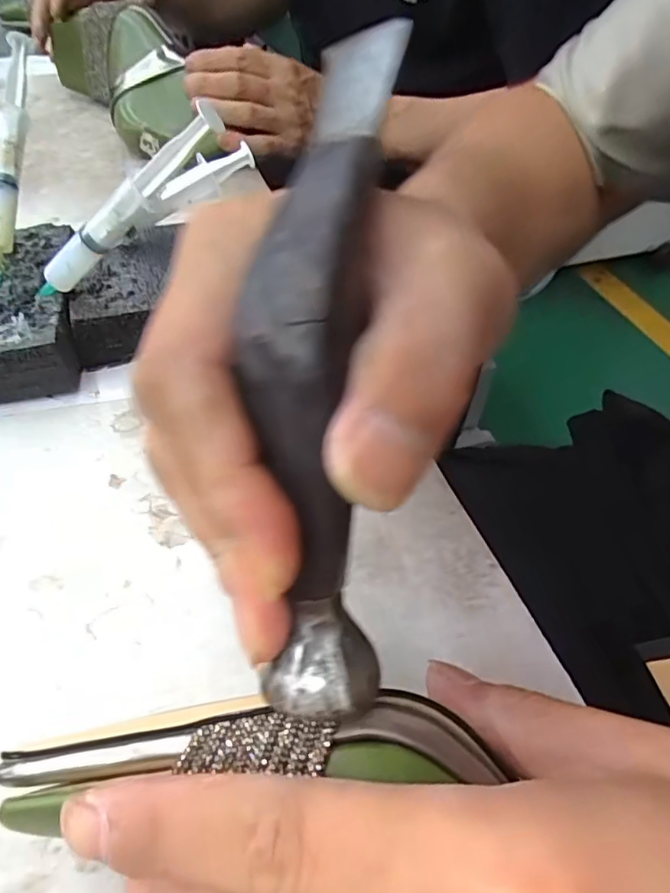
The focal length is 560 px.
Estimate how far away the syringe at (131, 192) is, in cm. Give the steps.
Endpoints: (217, 112), (40, 296)
Physical size ≈ 12.6 cm
Size in the image = √((217 - 40)² + (296 - 112)²) = 255 px
Depth = focal length × physical size / size in the image = 560 × 12.6 / 255 = 27.7 cm
